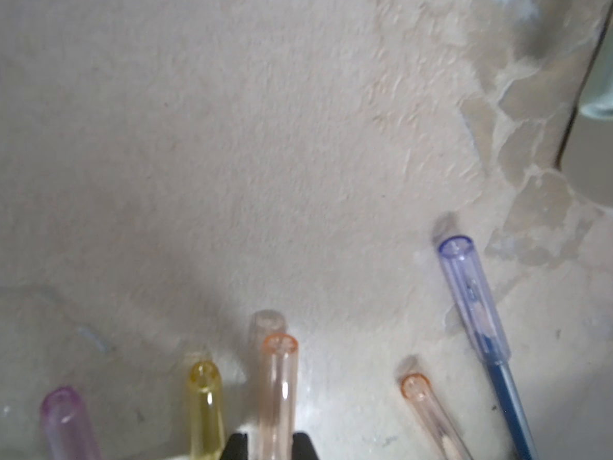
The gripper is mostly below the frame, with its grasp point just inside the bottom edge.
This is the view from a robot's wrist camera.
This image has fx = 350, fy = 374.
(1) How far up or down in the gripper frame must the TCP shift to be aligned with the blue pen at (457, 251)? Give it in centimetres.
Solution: up 4.1 cm
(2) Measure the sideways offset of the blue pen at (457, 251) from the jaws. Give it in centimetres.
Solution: right 5.5 cm
